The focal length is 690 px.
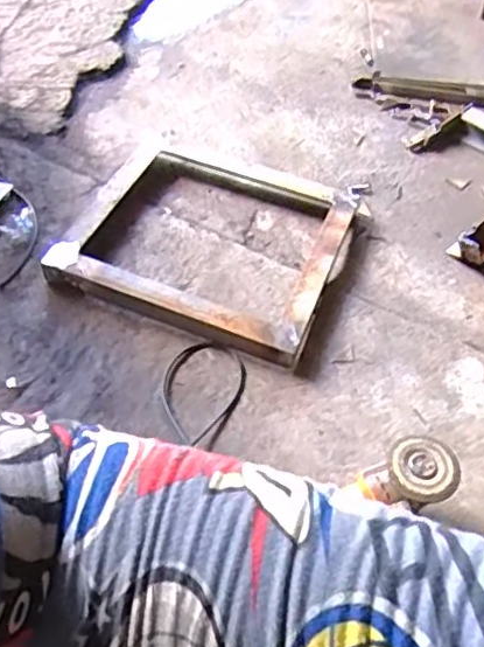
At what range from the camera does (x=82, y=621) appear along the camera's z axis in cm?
20.5

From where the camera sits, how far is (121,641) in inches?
7.94

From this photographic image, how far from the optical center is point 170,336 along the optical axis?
101.5cm

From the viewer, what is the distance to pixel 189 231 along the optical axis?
1153mm

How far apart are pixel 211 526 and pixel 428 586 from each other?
0.062 meters

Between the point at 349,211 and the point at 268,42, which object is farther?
the point at 268,42

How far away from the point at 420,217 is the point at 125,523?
1.099 metres

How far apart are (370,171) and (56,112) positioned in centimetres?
61.3

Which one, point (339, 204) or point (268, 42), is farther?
point (268, 42)

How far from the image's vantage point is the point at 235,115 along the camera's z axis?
4.446ft

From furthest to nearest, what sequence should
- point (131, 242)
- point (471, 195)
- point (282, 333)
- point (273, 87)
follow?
point (273, 87) > point (471, 195) > point (131, 242) > point (282, 333)

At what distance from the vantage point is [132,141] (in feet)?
4.214

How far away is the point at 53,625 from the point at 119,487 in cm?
4.4

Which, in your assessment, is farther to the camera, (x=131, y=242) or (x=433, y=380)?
(x=131, y=242)

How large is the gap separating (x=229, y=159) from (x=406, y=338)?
0.478 meters

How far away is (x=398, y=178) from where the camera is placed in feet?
4.171

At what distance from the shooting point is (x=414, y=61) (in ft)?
4.943

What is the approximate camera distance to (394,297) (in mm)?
1102

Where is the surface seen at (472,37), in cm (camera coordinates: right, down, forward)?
(54.4, -67.1, 159.0)

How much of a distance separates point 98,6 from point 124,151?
520 mm

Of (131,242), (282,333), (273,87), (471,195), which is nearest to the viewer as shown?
(282,333)

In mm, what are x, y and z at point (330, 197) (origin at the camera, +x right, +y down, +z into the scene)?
(153, -217, 1181)

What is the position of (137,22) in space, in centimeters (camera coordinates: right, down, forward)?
(-24.0, -68.9, 155.7)
